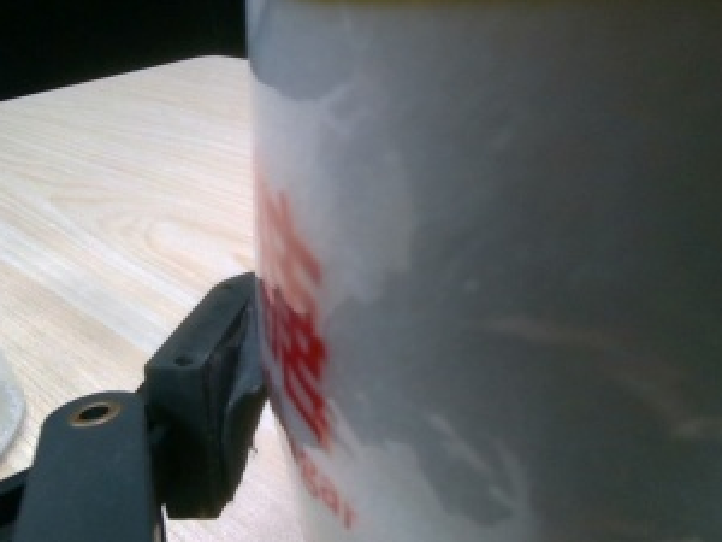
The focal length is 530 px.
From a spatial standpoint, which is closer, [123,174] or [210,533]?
[210,533]

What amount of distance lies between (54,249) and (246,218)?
10.1 centimetres

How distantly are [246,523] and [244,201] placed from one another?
0.697 ft

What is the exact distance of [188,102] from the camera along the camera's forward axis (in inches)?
20.22

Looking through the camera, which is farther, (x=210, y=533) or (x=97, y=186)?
(x=97, y=186)

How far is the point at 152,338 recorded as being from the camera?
21.4 cm

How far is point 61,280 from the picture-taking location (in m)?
0.254

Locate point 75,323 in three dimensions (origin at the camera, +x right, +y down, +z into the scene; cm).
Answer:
(-12.0, 2.2, 22.6)

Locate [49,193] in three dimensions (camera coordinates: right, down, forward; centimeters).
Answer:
(-20.1, -5.0, 34.4)

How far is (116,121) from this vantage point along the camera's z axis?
0.473 meters

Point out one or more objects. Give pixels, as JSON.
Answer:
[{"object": "pouch", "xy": [595, 280]}]

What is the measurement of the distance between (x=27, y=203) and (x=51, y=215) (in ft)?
0.105

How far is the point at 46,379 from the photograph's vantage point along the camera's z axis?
0.197 metres

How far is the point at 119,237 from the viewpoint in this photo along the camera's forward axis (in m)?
0.289

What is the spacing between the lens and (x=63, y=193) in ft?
1.126

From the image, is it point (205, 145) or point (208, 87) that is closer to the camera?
point (205, 145)

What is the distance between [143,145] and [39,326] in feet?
0.746

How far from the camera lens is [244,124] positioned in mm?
451
